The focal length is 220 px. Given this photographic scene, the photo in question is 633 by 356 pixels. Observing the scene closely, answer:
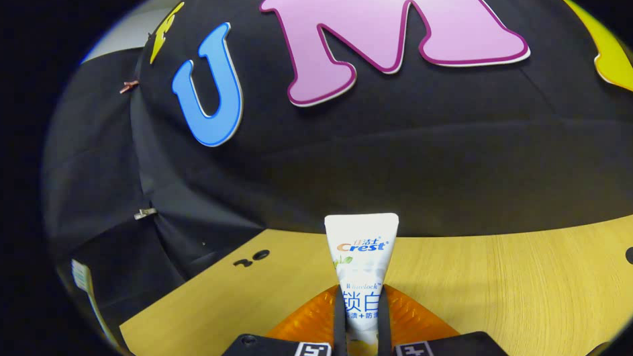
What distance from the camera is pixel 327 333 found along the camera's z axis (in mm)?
73

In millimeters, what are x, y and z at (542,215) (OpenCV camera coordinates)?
(350, 62, 192)

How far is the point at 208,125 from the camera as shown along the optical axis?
0.51 m

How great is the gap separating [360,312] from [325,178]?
322mm

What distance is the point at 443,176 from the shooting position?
27.6 centimetres

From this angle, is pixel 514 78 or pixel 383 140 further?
pixel 383 140

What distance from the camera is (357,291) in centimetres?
10.9

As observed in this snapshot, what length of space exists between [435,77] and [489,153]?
0.14 m

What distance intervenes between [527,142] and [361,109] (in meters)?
0.24

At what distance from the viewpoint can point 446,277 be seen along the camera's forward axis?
0.24m

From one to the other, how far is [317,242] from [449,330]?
462 millimetres

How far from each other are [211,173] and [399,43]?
642mm

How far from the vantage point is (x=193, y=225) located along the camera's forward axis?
74.1 cm

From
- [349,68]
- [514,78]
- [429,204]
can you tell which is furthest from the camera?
[429,204]

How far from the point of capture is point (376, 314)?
3.73 inches

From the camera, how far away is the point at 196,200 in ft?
2.41

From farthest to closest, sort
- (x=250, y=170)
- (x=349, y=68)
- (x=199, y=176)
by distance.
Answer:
(x=199, y=176), (x=250, y=170), (x=349, y=68)

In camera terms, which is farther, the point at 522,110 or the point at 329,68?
the point at 329,68

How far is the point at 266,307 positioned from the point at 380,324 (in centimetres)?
32.4

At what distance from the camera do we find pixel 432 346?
4.7 cm

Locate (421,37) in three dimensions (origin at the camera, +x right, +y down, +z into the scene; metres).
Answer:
(0.118, -0.207, 0.195)

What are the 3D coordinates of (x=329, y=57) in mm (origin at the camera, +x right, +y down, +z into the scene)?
(9, -201, 272)

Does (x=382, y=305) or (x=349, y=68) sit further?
(x=349, y=68)
